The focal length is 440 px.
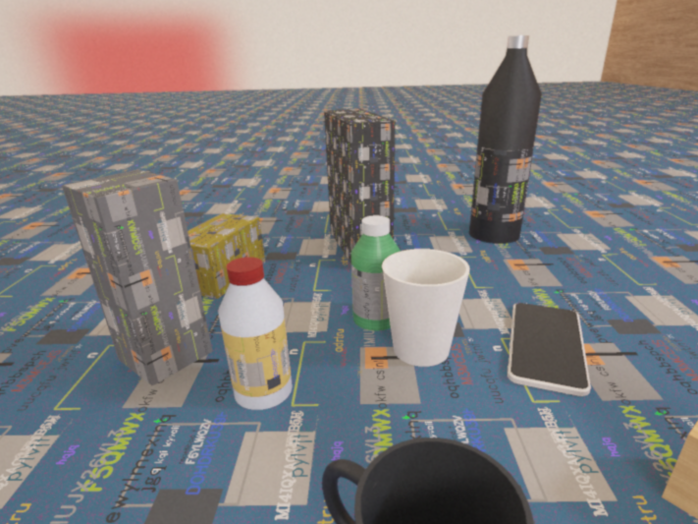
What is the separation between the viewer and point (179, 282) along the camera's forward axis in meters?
0.435

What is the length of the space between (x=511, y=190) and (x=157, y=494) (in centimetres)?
62.3

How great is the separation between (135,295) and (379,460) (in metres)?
0.281

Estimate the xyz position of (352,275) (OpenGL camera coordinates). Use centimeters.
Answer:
(0.5, -1.6, -50.8)

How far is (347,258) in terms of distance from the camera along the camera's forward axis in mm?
706

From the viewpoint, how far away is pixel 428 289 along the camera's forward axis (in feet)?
1.316

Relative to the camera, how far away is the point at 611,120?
200.2 cm

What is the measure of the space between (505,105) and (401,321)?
1.333 feet

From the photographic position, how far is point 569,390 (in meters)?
0.405

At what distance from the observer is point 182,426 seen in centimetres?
38.9

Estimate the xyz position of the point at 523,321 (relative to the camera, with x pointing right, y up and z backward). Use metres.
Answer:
(0.204, -0.070, -0.508)

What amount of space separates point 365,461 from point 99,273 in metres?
0.298

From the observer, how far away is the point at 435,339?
435mm

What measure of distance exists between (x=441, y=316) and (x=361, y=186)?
26.2 centimetres

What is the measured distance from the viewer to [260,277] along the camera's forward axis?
37.1cm

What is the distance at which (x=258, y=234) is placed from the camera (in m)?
0.674

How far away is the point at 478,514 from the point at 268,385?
0.211 metres

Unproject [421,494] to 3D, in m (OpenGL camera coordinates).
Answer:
(0.044, -0.142, -0.263)
